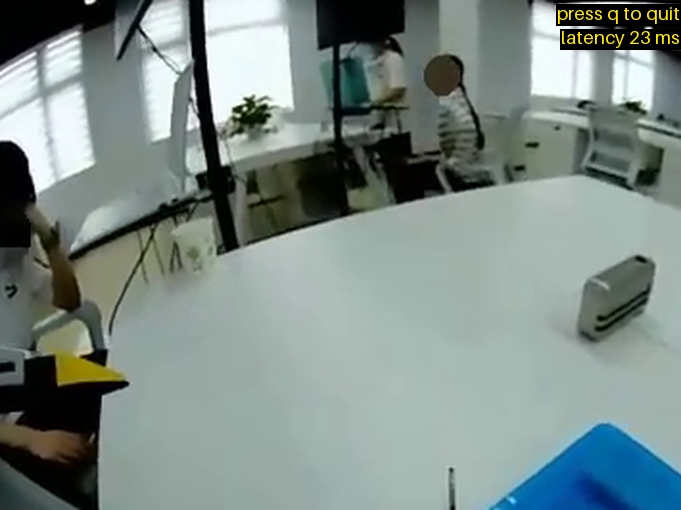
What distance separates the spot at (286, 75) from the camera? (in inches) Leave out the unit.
171.3
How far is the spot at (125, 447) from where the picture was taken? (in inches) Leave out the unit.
12.5
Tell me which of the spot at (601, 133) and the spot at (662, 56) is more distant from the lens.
spot at (662, 56)
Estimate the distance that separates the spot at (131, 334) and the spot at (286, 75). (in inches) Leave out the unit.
174.2
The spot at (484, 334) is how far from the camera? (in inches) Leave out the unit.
15.4
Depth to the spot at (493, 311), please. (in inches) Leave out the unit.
16.7
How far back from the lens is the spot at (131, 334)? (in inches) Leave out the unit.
20.0
